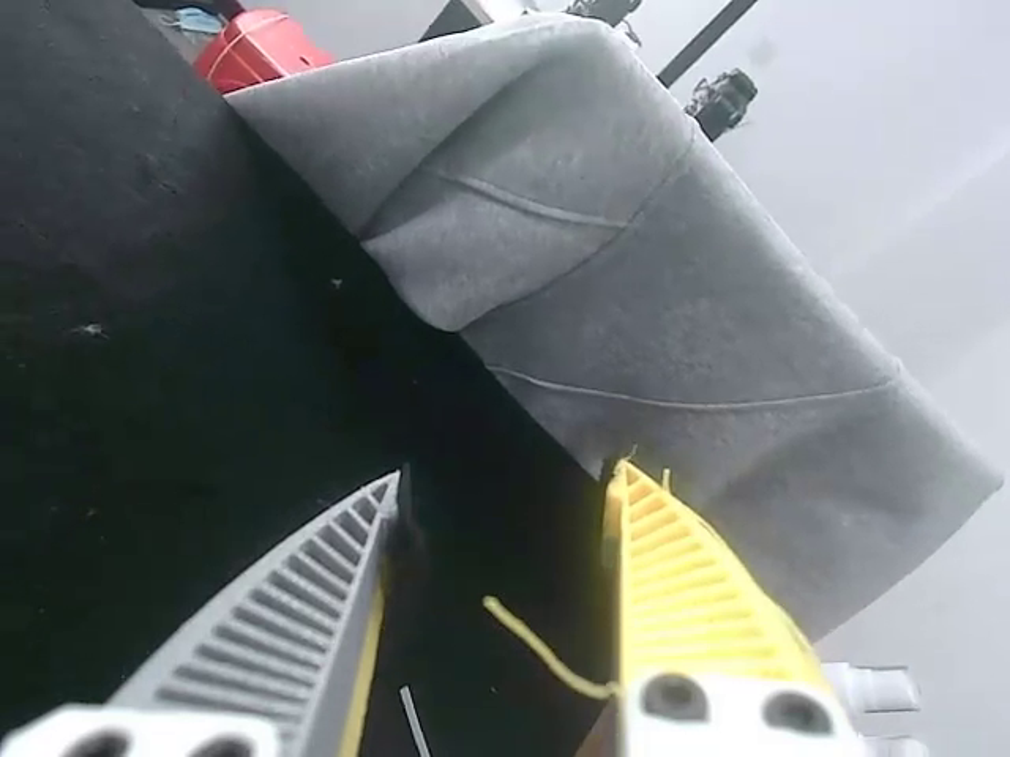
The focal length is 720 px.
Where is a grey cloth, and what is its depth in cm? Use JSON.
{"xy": [534, 193], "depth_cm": 38.2}
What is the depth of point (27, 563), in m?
0.230
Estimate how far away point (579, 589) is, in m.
0.425
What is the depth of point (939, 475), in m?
0.461
